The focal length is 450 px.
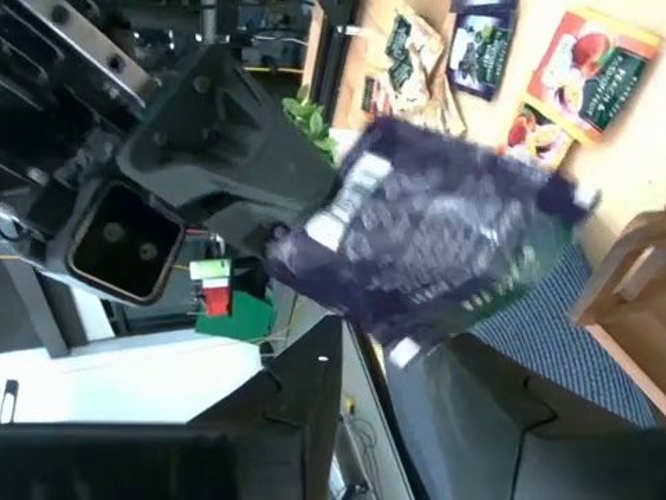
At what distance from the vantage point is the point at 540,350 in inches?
12.87

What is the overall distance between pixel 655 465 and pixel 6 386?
481.6 centimetres

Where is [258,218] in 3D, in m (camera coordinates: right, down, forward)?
(-0.031, -0.013, 0.191)

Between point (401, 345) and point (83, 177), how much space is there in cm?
15.5

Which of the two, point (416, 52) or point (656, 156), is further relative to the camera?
point (416, 52)

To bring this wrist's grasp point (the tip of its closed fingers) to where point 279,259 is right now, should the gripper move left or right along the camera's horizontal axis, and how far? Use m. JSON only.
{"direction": "left", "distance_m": 0.030}

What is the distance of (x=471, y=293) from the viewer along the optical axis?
0.356ft

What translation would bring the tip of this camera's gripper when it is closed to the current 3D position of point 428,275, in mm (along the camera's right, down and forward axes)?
(11, -14, 6)

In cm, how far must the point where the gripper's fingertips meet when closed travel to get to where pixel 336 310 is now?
2.2

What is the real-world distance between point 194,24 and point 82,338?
395.6cm

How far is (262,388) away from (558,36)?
1.056 ft

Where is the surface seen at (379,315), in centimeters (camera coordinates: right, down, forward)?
(1.2, 1.7, 11.8)

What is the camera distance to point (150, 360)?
421.3 cm

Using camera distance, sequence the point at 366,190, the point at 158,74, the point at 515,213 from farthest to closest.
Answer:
the point at 158,74 > the point at 366,190 > the point at 515,213

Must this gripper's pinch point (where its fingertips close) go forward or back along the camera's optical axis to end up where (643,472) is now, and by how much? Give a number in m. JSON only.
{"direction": "back", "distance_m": 0.069}

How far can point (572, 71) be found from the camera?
0.286 m

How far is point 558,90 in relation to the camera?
29.6 centimetres

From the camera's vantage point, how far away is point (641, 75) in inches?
9.67

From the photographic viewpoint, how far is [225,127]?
169 mm

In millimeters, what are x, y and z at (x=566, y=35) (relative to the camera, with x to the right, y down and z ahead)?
(153, -140, 288)

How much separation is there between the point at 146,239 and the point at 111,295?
0.029m

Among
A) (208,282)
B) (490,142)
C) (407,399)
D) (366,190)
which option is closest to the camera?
(366,190)

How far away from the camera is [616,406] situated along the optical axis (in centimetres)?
26.7

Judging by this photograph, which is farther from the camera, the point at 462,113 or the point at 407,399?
the point at 407,399

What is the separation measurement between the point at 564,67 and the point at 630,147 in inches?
2.93

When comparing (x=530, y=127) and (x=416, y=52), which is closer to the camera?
(x=530, y=127)

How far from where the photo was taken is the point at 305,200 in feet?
0.458
